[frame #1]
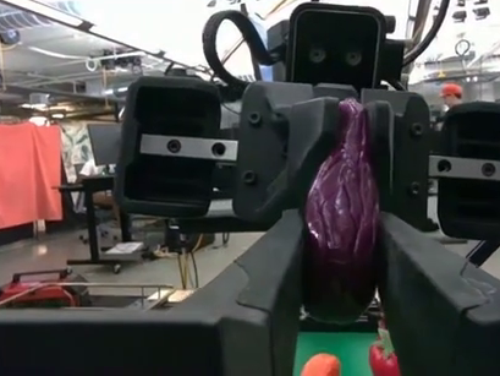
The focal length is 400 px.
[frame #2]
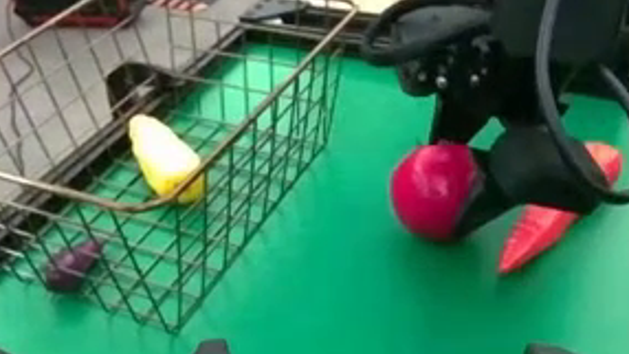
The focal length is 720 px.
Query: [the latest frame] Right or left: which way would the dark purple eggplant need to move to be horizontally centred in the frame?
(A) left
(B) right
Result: B
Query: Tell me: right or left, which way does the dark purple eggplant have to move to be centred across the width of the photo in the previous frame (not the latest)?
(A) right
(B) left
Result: B
